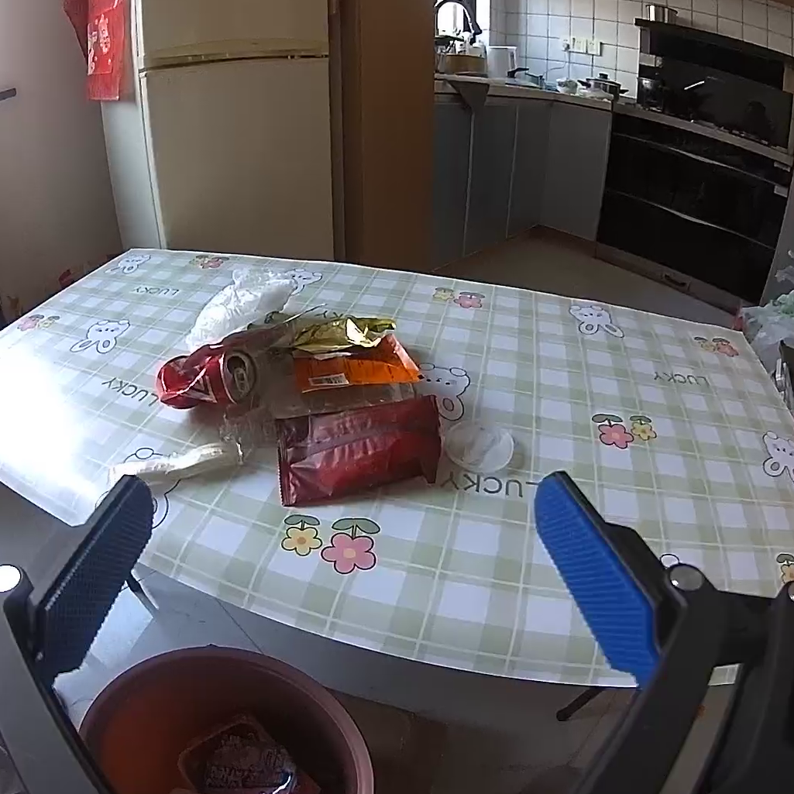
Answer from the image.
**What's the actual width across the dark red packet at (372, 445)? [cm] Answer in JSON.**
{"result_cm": 7.1}

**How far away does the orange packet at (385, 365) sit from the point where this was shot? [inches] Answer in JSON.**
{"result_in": 18.7}

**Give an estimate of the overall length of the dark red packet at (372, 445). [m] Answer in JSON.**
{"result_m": 0.144}

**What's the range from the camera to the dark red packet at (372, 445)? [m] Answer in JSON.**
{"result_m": 0.399}

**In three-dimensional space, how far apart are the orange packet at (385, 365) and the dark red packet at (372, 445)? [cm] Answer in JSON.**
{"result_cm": 10.1}

